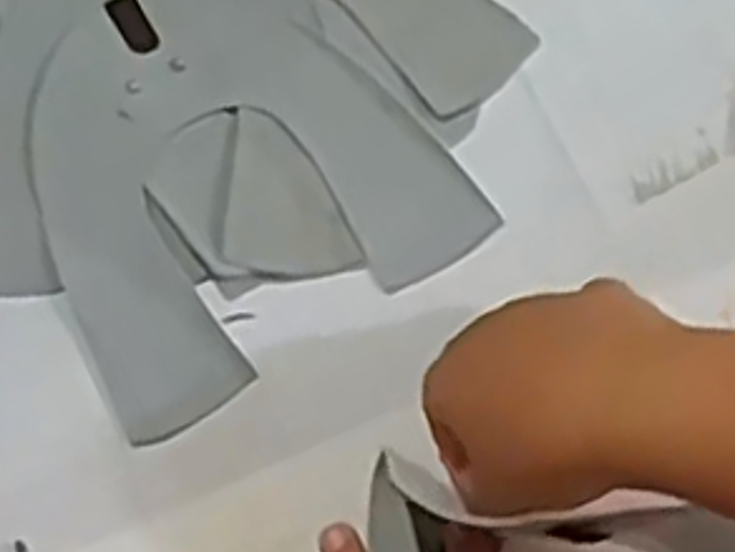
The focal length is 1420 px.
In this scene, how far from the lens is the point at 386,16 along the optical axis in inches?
22.20

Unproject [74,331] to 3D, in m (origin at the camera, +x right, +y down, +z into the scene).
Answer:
(-0.107, 0.020, 0.526)

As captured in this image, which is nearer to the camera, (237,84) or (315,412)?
(315,412)

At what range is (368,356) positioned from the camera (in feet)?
1.684

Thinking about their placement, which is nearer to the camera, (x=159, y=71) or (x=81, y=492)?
(x=81, y=492)

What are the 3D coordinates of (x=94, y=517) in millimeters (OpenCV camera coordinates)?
(-95, 84, 499)

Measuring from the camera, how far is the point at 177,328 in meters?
0.521

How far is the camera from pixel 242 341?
518 millimetres

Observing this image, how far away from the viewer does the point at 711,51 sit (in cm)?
55.3

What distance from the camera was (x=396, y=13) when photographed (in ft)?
1.852

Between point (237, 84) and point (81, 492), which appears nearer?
point (81, 492)

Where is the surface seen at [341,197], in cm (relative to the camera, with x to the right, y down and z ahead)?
(-1.0, -3.0, 53.7)

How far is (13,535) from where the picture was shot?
498 millimetres

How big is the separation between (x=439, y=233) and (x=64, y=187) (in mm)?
144

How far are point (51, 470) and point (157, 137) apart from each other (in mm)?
133

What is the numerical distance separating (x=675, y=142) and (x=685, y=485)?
204mm

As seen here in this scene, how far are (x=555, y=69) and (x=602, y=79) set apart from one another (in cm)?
1.9

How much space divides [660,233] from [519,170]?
58 mm

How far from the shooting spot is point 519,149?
0.541m

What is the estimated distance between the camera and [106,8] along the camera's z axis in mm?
568

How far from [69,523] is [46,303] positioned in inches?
3.28
